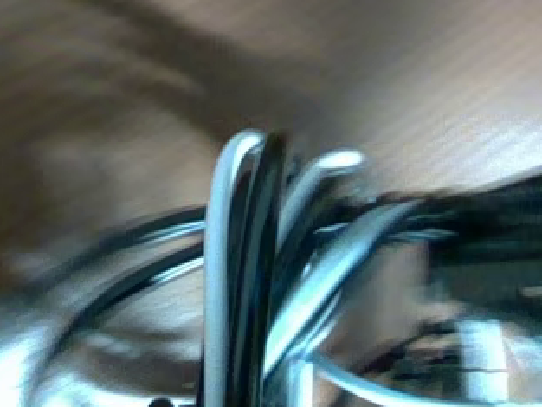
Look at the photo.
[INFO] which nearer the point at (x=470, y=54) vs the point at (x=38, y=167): The point at (x=38, y=167)
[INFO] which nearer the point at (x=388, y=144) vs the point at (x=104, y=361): The point at (x=104, y=361)
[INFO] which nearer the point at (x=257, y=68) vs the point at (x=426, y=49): The point at (x=257, y=68)
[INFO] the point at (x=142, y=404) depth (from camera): 0.138m
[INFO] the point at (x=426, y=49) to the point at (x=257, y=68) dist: 0.067m
